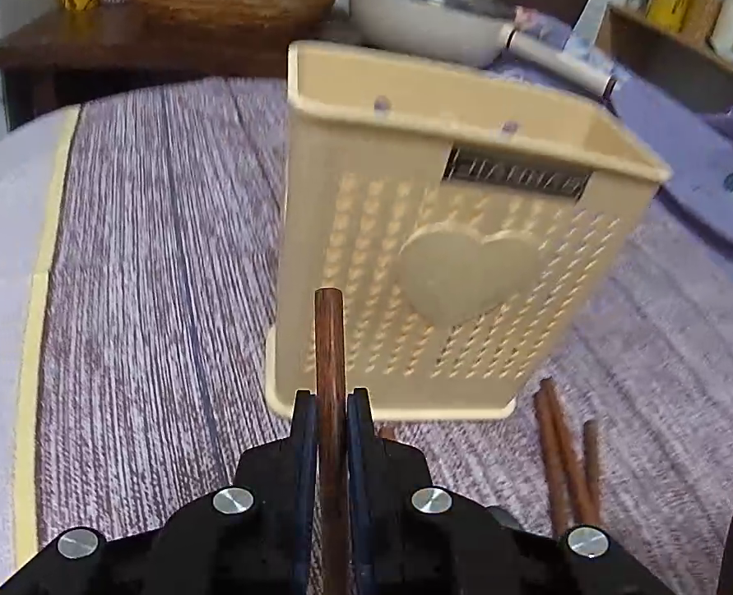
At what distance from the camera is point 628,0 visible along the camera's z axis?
101.9 cm

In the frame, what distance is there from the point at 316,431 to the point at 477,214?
0.10 metres

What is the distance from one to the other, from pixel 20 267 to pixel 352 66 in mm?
235

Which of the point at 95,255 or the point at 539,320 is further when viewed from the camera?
the point at 95,255

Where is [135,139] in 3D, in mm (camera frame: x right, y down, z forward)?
(-199, -136, 390)

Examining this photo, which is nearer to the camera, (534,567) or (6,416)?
(534,567)

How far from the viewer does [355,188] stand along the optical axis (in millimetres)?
152

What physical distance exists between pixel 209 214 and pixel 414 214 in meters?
0.22

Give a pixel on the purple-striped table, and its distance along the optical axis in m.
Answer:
(170, 231), 0.320 m

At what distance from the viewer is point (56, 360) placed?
22.5 cm

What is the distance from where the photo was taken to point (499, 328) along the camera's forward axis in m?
0.21

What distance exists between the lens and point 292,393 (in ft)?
0.75

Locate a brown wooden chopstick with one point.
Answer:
[331, 345]

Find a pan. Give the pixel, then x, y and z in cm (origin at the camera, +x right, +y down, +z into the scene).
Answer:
(433, 16), at (10.5, -41.1, 65.9)

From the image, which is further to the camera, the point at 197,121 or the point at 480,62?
the point at 480,62

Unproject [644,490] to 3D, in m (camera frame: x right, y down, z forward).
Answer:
(0.157, 0.109, 0.239)

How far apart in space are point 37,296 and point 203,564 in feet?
0.84

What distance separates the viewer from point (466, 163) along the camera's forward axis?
5.91 inches

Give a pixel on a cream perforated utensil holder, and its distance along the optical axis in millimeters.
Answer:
(450,247), 173 millimeters

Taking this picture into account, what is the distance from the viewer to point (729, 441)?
10.83 inches

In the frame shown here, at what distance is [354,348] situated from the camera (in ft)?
0.69
